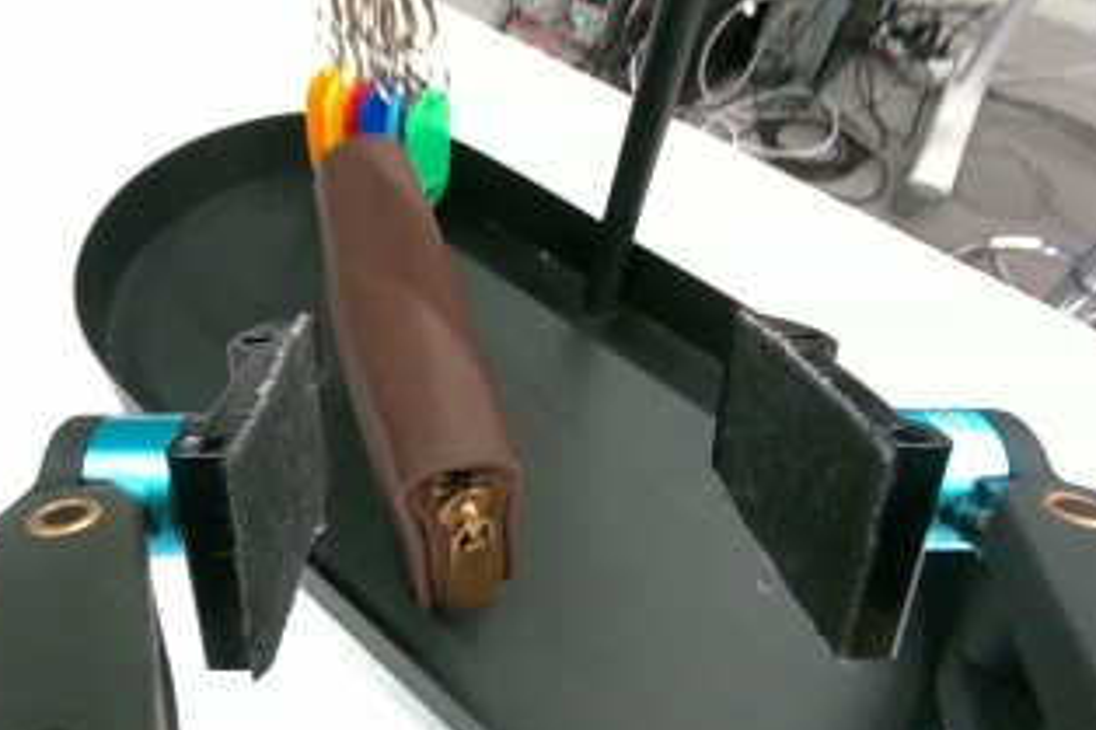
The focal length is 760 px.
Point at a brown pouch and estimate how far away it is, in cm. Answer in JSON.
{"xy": [441, 452], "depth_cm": 16.8}
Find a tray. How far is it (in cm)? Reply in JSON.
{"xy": [640, 682], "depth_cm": 20.1}
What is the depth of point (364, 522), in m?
0.22
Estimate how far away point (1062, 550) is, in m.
0.07
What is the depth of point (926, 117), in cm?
144.7
